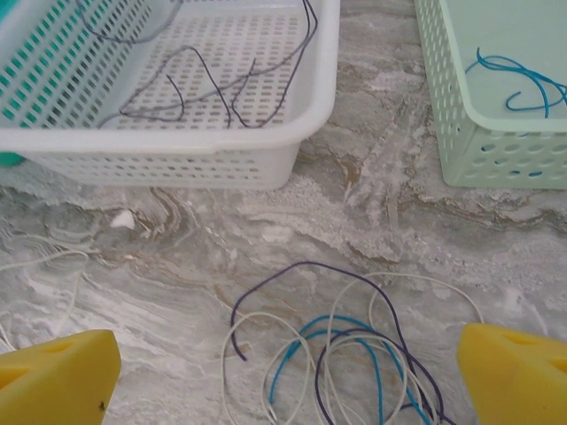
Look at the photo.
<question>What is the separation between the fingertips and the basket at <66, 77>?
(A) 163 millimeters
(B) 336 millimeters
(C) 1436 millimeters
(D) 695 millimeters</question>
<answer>(B) 336 millimeters</answer>
